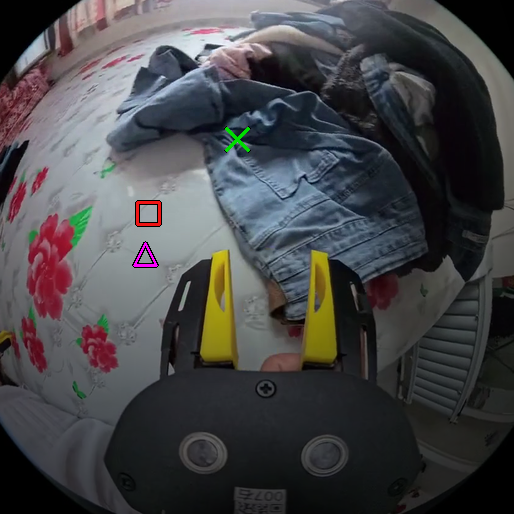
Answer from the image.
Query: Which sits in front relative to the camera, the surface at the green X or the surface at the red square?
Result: The surface at the red square
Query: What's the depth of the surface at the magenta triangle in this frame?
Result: 9 inches
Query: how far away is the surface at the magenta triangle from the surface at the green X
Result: 11 inches
